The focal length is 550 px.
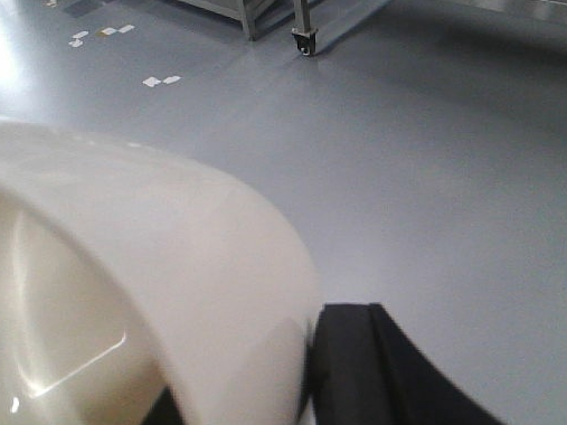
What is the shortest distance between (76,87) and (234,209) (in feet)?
7.32

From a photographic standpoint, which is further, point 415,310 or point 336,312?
point 415,310

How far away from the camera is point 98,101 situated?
207.3cm

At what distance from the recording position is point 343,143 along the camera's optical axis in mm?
1648

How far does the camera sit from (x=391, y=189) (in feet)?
4.86

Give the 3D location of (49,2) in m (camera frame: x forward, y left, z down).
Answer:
(2.809, 1.197, -1.077)

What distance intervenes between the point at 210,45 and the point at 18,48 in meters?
0.95

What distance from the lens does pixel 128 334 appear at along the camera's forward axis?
19.1 centimetres

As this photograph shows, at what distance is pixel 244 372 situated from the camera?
0.10 meters

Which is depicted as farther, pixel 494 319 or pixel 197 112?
pixel 197 112

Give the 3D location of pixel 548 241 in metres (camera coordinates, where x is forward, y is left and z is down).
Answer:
(1.278, -0.614, 0.066)

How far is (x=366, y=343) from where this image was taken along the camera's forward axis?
0.11 metres

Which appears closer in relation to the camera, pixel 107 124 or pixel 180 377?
pixel 180 377

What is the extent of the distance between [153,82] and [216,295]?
2108mm

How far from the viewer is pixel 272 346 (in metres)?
0.11

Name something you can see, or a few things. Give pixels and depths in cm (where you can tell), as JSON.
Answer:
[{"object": "grey floor", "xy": [437, 168], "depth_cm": 150.9}, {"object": "smooth glossy cream-white plastic bin", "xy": [103, 279]}]

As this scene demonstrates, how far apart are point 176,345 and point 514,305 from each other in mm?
1209

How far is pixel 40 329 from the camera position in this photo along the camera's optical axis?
0.19m
